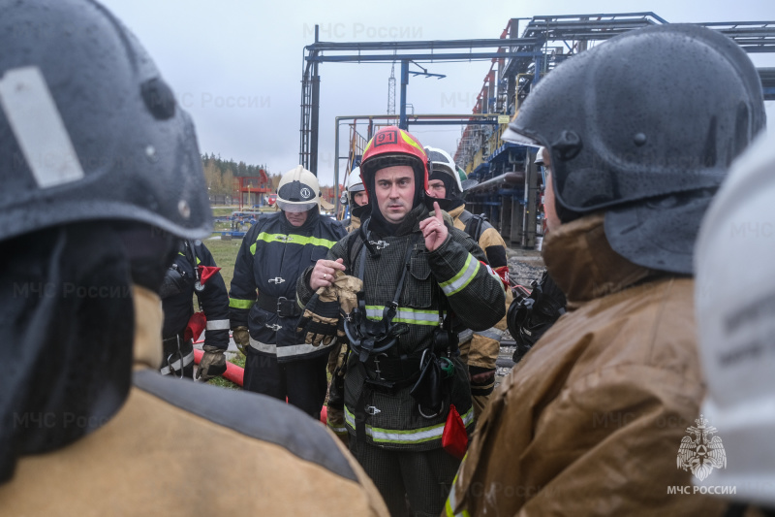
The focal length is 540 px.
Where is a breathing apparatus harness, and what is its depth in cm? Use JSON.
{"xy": [388, 337], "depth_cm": 143.3}
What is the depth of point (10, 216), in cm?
58.6
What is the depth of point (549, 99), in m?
0.96
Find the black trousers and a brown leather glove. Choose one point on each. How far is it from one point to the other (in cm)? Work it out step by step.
Black trousers: pixel (289, 380), depth: about 211.1 cm
Brown leather glove: pixel (320, 317), depth: about 158.0 cm
Difference in the image plane: about 35.7 cm
Depth difference = 211.1 - 158.0 = 53.1 cm
Straight-line distance = sqrt(difference in the image plane^2 + depth difference^2) = sqrt(35.7^2 + 53.1^2) = 64.0 cm
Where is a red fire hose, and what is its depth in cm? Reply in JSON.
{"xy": [240, 376], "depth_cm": 269.2}
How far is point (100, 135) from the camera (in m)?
0.64
